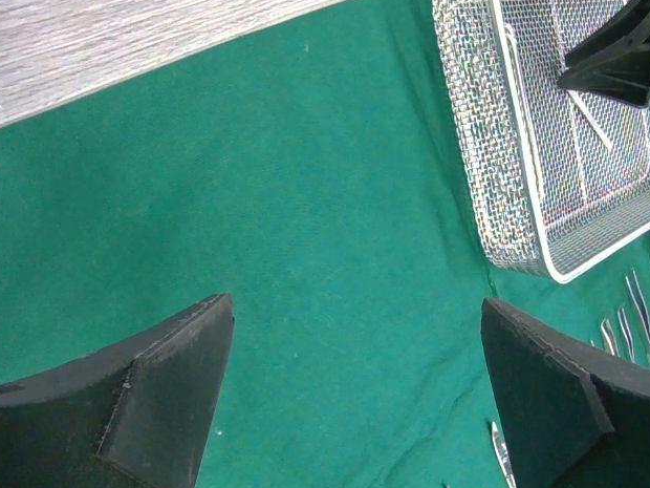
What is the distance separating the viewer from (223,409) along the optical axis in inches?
10.67

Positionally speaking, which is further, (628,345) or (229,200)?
(628,345)

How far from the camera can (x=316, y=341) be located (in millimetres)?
301

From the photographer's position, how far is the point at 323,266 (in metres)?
0.302

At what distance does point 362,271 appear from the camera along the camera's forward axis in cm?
31.7

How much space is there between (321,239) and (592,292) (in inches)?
13.11

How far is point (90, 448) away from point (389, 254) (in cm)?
26.9

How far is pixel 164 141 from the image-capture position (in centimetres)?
25.4

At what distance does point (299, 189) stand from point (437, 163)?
0.122m

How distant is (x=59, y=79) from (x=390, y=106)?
0.202 metres

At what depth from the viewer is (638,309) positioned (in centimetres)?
50.5

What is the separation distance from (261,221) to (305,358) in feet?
0.305

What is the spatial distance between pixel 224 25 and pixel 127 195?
0.114 metres

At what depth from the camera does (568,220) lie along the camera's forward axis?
1.430 ft

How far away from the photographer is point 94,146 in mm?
238

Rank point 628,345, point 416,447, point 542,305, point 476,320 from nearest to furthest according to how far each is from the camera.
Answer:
point 416,447
point 476,320
point 542,305
point 628,345

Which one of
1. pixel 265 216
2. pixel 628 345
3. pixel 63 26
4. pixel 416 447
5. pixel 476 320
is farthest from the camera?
pixel 628 345

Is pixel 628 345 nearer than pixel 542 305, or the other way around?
pixel 542 305

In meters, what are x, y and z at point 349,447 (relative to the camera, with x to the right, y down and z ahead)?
(0.018, 0.142, 0.313)

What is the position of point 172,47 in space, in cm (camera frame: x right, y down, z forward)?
(-8.3, -10.8, 25.6)

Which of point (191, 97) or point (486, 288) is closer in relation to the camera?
point (191, 97)

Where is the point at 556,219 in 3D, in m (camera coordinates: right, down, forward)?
(0.227, -0.024, 0.426)

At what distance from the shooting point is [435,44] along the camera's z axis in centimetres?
34.7
